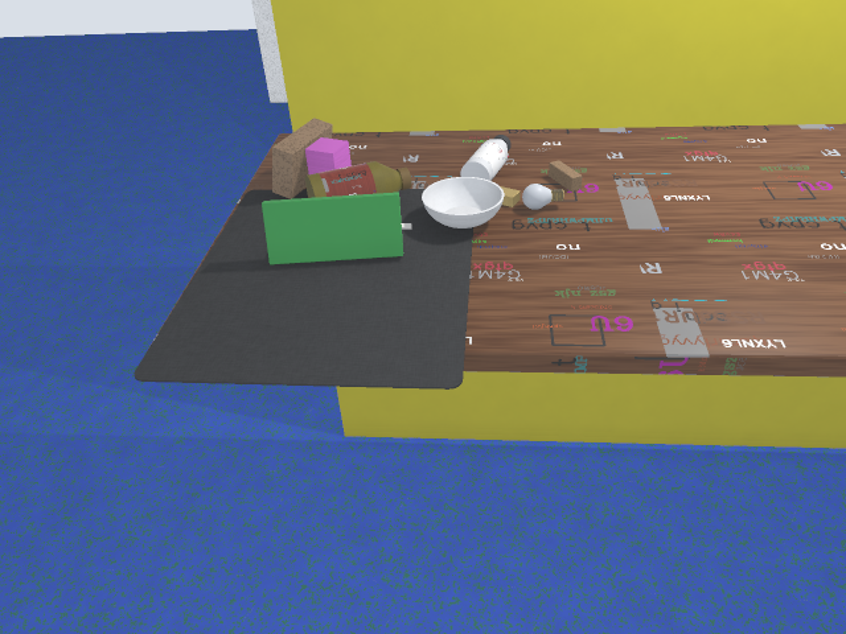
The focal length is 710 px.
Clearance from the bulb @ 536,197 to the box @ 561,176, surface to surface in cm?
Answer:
About 3.7 centimeters
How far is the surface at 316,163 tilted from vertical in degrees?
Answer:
About 0 degrees
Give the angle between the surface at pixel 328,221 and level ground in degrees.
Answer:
About 71 degrees
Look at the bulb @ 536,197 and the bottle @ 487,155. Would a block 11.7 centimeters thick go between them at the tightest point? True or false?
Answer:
False
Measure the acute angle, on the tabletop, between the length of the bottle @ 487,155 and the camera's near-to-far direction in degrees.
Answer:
About 26 degrees
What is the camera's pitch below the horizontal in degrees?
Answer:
About 37 degrees
